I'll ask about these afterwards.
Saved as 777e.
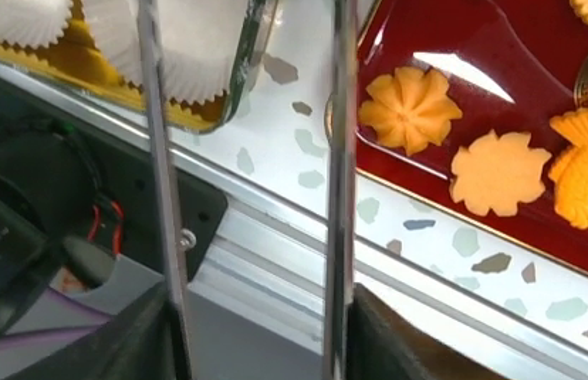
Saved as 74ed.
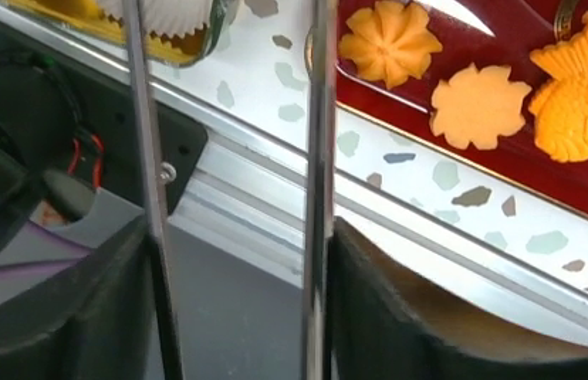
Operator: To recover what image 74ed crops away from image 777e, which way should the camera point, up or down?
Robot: up
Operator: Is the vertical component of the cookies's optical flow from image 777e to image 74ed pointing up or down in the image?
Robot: up
